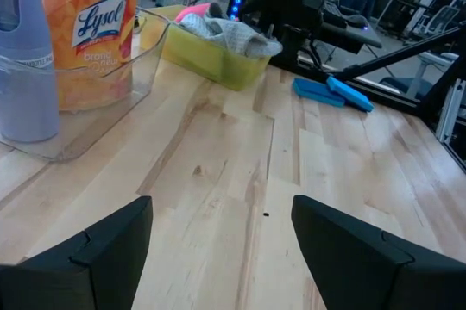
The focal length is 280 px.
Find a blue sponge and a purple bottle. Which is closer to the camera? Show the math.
Blue sponge: at (339, 87), depth ≈ 60.1 cm
Purple bottle: at (13, 22), depth ≈ 22.1 cm
Depths: 22.1 < 60.1
Closer to the camera: purple bottle
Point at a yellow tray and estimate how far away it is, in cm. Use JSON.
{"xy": [232, 69], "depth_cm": 50.3}
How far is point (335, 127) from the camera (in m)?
0.52
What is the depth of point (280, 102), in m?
0.54
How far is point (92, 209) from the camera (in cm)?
25.1
